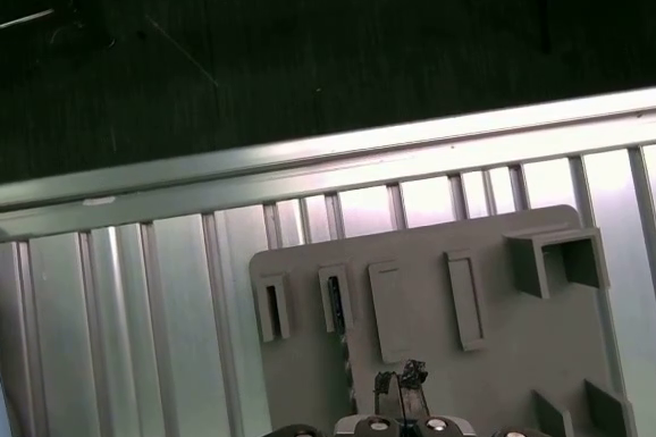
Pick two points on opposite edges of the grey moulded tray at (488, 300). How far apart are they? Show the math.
Actual size ≈ 20.8 cm
Edges: (267, 384), (601, 332)
Size in pixels = √((601 - 267)² + (384 - 332)²) = 338 px
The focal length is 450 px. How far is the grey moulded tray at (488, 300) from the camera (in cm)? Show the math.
Distance = focal length × actual size / size in pixels = 450 × 20.8 / 338 = 27.7 cm
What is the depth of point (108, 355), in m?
0.275
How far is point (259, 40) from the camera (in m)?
1.118
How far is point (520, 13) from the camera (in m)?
1.124
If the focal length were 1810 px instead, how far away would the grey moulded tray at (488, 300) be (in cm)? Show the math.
Distance = focal length × actual size / size in pixels = 1810 × 20.8 / 338 = 111.4 cm
